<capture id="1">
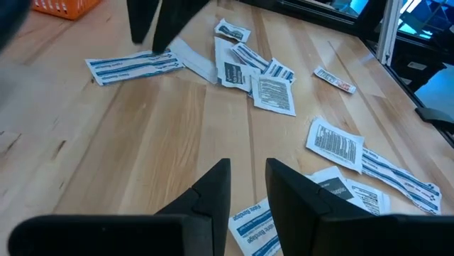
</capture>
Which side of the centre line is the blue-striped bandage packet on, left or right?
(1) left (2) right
(1) left
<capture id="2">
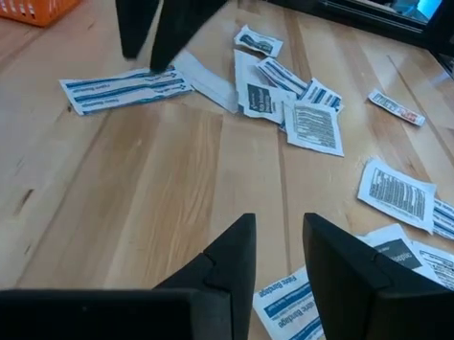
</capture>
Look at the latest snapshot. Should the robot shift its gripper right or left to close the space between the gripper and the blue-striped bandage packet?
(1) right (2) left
(2) left
